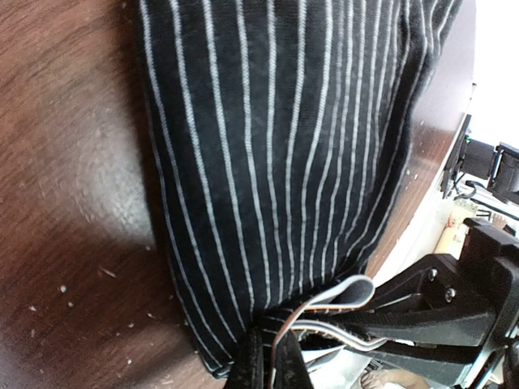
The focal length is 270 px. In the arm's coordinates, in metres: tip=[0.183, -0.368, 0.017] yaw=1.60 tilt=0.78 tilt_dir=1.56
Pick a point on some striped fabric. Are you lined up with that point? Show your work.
Striped fabric: at (281, 100)
Spot straight below the gripper: (245, 321)
Offset right in the image ≈ 0.007 m
Offset up in the image ≈ 0.083 m
Image right, in the arm's axes = (cos(yaw), sin(yaw)) = (cos(1.60), sin(1.60)) = (-0.029, 1.000)
Image up, in the arm's axes = (-sin(yaw), cos(yaw)) = (-1.000, -0.029)
Move = offset right × image right + offset up × image up = 0.007 × (-0.029, 1.000) + 0.083 × (-1.000, -0.029) = (-0.083, 0.005) m
New position = tip + move = (0.183, -0.368) + (-0.083, 0.005) = (0.100, -0.363) m
Distance to move = √((-0.083)² + 0.005²) = 0.083 m
Lined up (within 0.02 m)? 0.083 ≥ 0.02, so no
